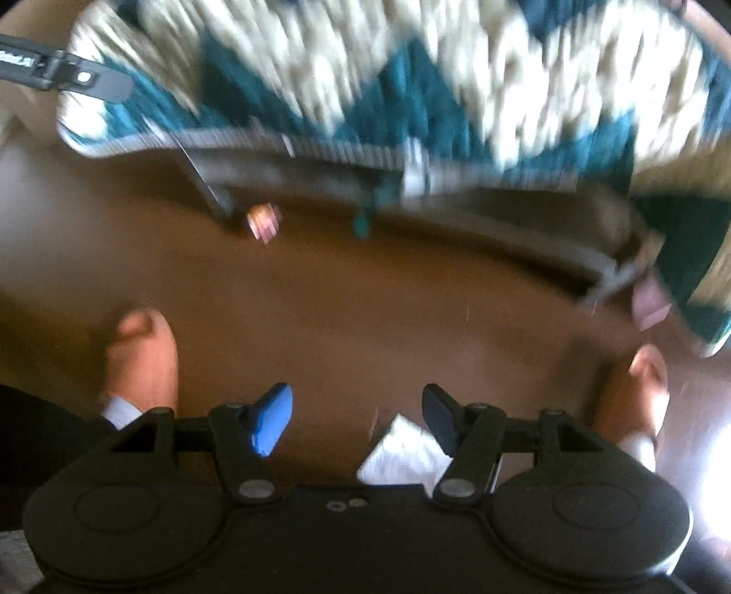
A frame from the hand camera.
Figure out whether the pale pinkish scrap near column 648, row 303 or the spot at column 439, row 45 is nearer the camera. spot at column 439, row 45
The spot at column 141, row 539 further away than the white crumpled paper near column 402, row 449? no
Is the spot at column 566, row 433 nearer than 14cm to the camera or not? yes
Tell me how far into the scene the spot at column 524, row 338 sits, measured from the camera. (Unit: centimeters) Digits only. 40
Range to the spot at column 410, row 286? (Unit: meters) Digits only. 0.43
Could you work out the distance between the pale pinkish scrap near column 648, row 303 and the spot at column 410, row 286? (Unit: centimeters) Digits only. 36
